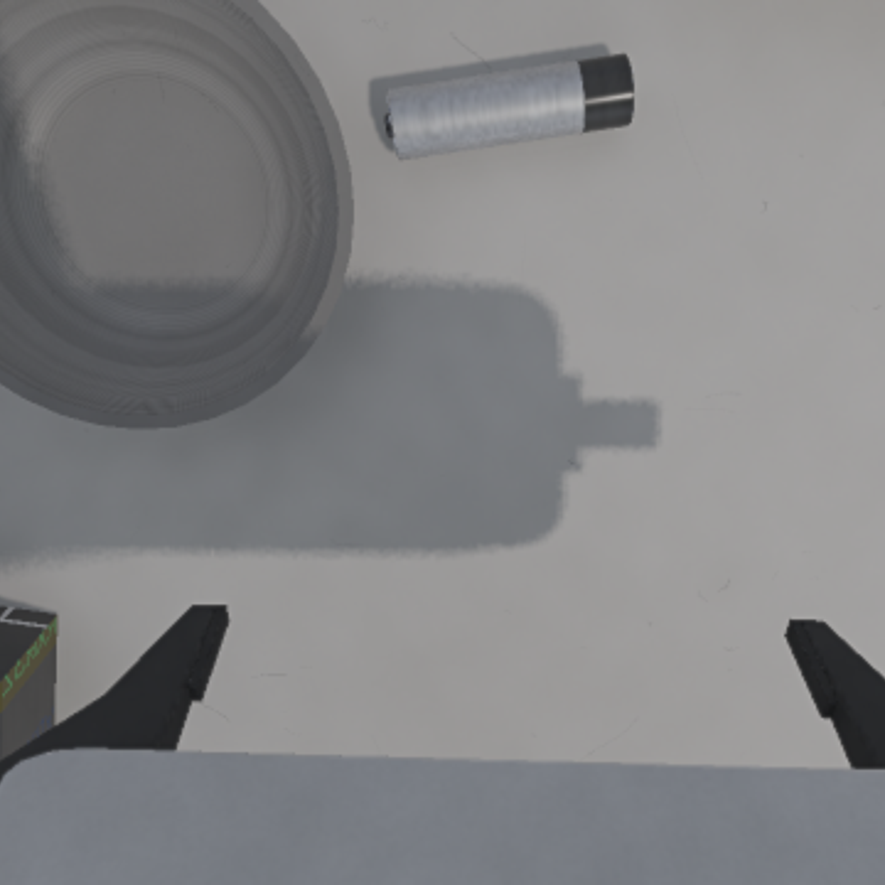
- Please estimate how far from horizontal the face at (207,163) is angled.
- 0 deg
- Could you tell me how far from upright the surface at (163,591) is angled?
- 90 deg
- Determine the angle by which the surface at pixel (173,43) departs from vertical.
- 47 deg
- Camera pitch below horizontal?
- 71 deg
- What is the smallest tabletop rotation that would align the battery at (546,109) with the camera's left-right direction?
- 8 deg
